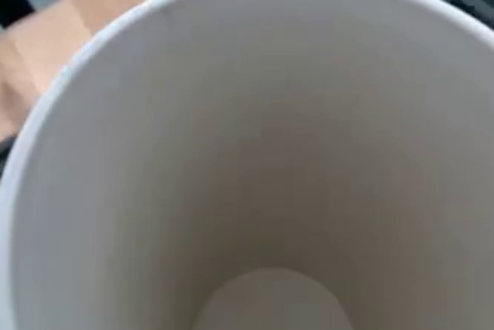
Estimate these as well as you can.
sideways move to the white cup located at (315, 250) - Right by 1.0 centimeters
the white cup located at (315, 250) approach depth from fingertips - 2.2 centimeters
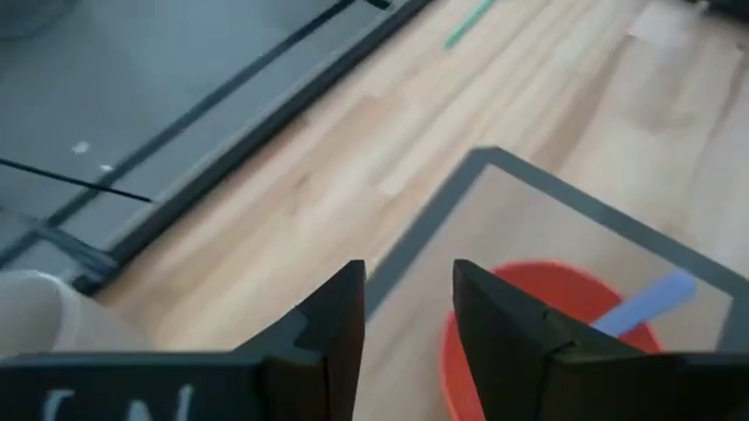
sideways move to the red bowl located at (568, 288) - Right by 13.5 centimeters
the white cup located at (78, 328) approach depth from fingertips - 10.4 centimeters
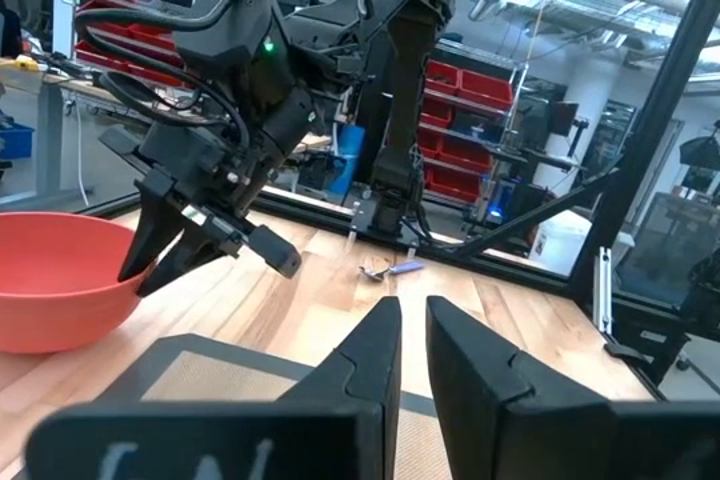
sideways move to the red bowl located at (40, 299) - Left by 22.9 centimeters
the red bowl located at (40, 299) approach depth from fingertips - 15.2 centimeters
